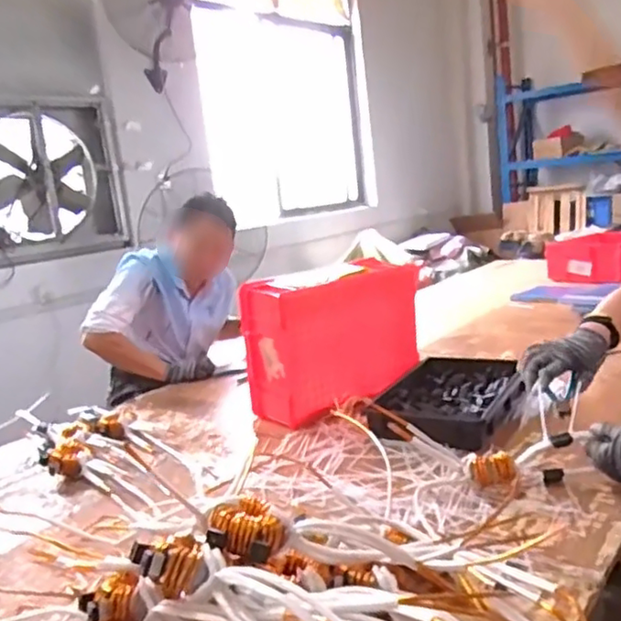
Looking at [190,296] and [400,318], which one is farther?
[190,296]

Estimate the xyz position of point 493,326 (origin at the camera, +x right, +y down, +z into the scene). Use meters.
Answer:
(0.541, 0.047, 1.876)

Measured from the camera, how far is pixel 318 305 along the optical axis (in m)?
1.261

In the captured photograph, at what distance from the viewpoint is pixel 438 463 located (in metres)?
1.036

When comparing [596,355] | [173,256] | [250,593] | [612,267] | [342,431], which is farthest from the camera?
[612,267]

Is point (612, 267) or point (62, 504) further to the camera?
point (612, 267)

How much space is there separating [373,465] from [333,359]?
0.276 m

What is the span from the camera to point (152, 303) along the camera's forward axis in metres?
1.714

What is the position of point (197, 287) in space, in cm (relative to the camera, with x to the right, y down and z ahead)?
(-31.9, -6.6, 178.6)

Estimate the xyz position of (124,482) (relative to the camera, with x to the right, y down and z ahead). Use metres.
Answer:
(-0.329, 0.303, 1.117)

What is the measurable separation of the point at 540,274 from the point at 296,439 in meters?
1.877

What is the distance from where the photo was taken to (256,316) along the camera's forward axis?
4.146 feet

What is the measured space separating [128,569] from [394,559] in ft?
0.927

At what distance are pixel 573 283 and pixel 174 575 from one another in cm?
203.0

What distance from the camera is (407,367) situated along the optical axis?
4.446 ft

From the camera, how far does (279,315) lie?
123.2 cm

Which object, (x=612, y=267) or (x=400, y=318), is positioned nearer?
(x=400, y=318)

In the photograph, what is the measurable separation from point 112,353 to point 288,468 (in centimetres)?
70.2

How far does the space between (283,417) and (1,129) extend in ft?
6.669

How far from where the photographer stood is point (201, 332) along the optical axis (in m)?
1.860

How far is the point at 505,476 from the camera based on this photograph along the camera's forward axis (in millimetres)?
915

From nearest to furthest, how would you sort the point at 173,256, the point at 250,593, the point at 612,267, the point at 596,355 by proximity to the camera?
the point at 250,593
the point at 596,355
the point at 173,256
the point at 612,267

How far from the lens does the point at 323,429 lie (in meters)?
1.244
